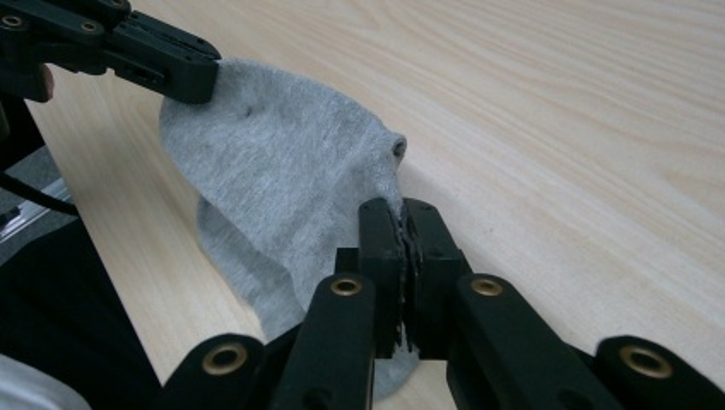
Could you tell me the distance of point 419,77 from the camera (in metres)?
0.239

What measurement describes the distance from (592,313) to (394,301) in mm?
121

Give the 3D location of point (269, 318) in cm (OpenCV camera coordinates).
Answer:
(-4.4, 5.4, 17.5)

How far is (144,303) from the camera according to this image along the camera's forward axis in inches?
7.65

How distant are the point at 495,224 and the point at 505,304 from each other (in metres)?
0.123

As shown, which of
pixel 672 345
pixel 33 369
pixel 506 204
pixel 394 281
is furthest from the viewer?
pixel 33 369

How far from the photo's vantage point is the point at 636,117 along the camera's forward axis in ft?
0.643

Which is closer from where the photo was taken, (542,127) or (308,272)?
(308,272)

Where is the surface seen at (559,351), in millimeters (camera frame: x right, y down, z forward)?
(29, 22, 54)

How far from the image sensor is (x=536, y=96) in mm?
215

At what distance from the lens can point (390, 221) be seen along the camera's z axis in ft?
0.311

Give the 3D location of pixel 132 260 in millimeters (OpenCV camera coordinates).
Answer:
(-130, 32, 209)

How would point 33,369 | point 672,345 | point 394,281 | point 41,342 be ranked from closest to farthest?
point 394,281, point 672,345, point 33,369, point 41,342

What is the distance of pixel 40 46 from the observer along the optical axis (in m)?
0.136

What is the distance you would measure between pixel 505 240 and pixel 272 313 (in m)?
0.116

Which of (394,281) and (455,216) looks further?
(455,216)

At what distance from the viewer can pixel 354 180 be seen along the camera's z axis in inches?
5.30

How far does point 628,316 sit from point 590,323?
0.015m

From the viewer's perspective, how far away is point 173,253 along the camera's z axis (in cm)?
20.7

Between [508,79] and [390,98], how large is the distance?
2.84 inches

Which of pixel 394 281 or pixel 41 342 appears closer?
pixel 394 281

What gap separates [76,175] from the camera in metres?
0.252

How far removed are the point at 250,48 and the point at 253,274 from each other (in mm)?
190
